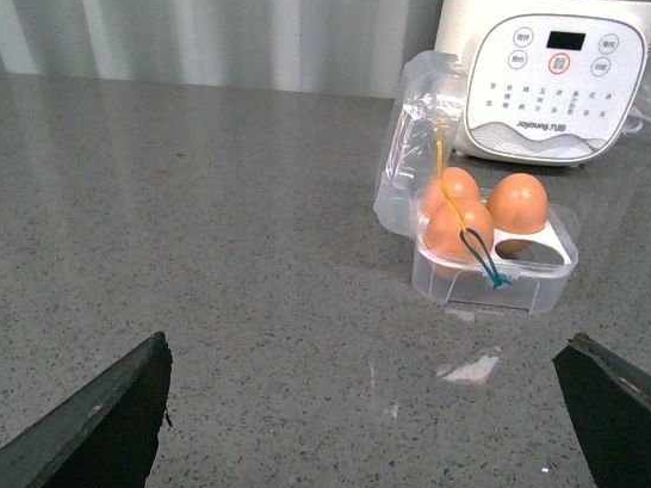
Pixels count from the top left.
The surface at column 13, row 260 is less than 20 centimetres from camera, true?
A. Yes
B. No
B. No
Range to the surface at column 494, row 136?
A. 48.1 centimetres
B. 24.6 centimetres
A. 48.1 centimetres
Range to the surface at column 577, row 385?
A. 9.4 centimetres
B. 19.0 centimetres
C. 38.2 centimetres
A. 9.4 centimetres
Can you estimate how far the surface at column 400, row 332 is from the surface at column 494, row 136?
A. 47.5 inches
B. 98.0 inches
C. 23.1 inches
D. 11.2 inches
D. 11.2 inches
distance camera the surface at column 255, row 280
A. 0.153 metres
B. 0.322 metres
B. 0.322 metres
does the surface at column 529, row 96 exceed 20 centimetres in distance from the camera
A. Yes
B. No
A. Yes
